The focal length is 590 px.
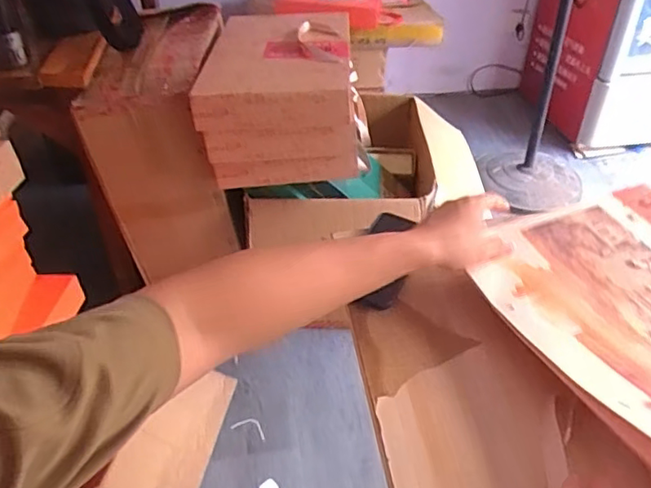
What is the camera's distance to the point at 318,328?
1710mm

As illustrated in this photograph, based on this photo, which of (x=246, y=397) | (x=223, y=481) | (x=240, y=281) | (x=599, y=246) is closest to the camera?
(x=240, y=281)

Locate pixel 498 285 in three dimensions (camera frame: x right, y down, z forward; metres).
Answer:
(0.197, 0.047, 0.662)

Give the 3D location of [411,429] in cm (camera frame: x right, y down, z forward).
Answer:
(8.3, 17.8, 56.5)

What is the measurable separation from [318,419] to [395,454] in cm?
96.5

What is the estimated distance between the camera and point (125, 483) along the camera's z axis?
1260 millimetres

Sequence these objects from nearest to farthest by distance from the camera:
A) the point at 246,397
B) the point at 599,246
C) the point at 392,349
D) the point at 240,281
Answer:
the point at 240,281 < the point at 392,349 < the point at 599,246 < the point at 246,397

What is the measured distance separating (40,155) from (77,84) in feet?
3.38

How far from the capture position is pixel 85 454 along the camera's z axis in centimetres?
40.3

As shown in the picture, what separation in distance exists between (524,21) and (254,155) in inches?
75.13

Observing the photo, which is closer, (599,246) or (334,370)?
(599,246)

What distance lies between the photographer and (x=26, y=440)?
0.35 m

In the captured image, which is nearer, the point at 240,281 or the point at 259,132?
the point at 240,281

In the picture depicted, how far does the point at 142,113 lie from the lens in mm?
1231

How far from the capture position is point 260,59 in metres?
1.35

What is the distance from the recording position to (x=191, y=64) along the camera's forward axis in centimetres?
129.9

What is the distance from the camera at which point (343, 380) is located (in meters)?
1.56

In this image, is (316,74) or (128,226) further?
(128,226)

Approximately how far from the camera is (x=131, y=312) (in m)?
0.44

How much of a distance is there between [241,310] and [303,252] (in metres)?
0.08

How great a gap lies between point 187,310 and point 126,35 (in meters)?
1.21

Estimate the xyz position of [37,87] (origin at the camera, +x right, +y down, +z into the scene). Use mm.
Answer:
(-561, -307, 1197)

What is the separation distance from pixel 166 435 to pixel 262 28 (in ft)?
3.30
